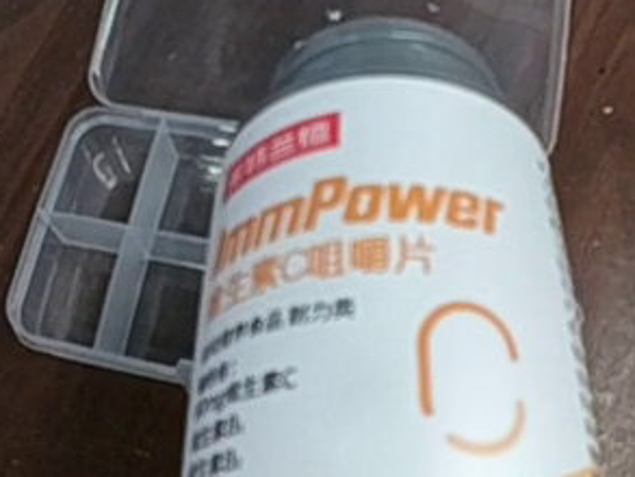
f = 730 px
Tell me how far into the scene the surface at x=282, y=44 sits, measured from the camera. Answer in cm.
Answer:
21.2 centimetres.
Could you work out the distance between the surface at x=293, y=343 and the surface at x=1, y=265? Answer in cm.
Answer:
14.4 centimetres.
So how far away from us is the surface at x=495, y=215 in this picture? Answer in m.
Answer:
0.081 metres.
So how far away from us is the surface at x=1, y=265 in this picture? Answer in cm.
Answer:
18.9 centimetres.
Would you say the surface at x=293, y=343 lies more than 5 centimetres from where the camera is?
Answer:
Yes.
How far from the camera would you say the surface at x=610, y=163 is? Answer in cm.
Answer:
19.8 centimetres.
